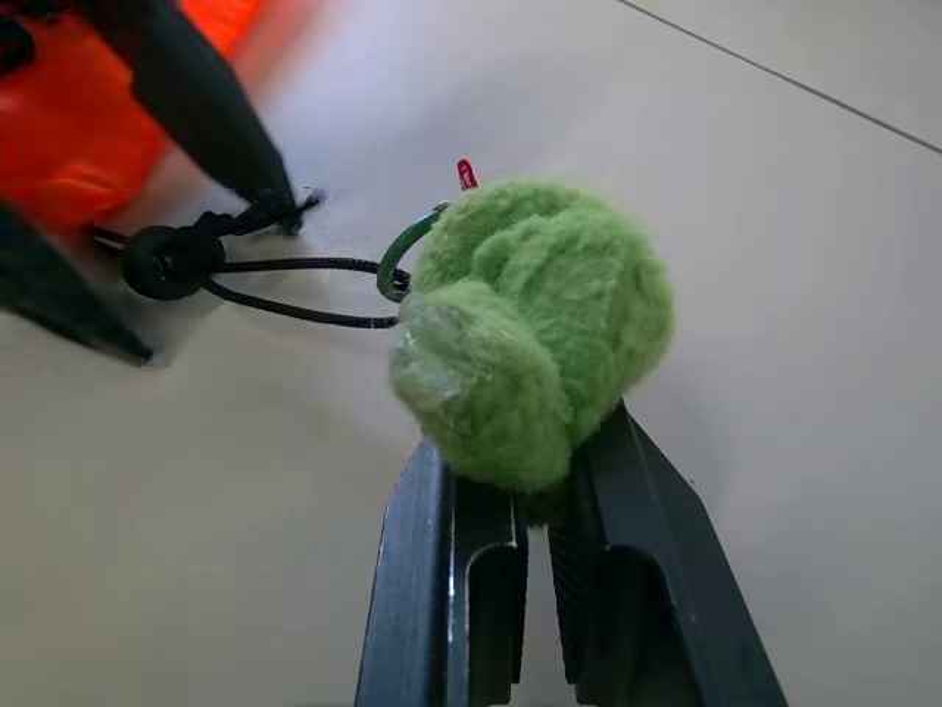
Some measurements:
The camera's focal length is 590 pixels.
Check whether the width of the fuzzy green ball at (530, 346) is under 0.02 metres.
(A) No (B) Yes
A
